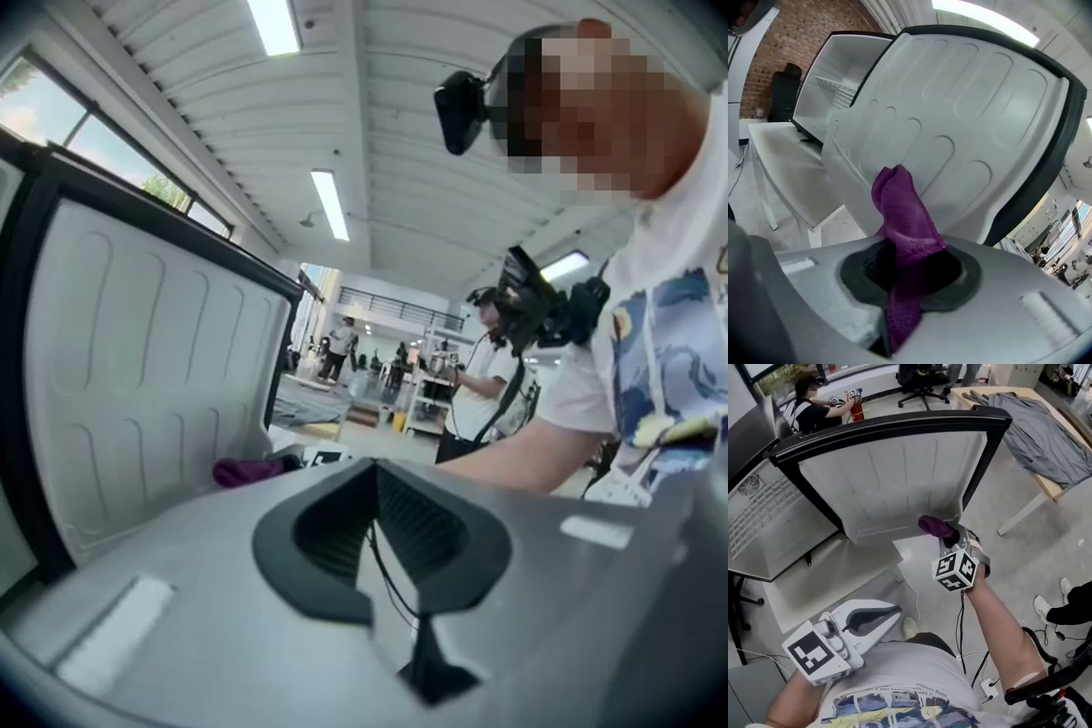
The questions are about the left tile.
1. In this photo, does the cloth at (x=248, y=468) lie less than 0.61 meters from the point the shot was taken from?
Yes
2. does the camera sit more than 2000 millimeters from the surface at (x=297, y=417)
No
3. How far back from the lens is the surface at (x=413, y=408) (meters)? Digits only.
3.079
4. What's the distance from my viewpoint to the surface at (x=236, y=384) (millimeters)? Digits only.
297
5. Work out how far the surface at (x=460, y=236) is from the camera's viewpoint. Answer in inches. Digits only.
86.4
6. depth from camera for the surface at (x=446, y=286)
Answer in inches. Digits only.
131.4
